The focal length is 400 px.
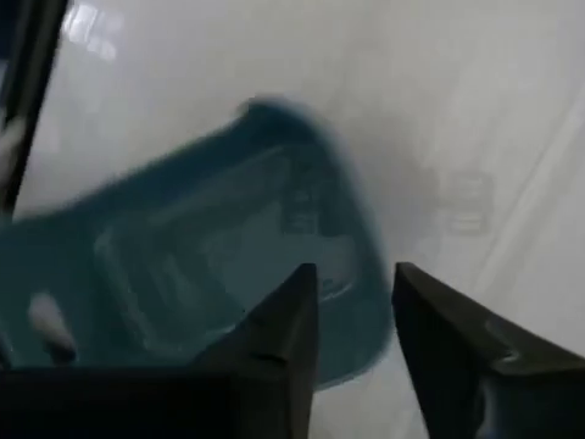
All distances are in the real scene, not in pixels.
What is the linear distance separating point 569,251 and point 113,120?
239 mm

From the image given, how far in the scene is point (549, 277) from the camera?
181mm

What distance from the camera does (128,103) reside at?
214mm

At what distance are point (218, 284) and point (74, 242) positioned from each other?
0.254ft

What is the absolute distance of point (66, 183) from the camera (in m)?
0.231

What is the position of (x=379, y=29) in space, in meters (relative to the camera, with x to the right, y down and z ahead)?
(0.039, -0.085, 0.175)

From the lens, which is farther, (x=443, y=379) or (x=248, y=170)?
(x=248, y=170)

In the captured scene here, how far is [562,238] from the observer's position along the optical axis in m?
0.176

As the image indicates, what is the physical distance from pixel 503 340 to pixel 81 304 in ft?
0.675

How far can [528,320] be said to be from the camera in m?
0.187

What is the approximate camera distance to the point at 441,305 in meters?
0.078

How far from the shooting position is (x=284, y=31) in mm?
185

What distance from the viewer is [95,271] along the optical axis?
0.716 feet

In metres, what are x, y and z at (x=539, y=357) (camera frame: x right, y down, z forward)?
(0.038, 0.021, 0.058)

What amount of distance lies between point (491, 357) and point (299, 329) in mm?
32

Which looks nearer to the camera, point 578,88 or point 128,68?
point 578,88

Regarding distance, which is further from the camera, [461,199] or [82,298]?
[82,298]
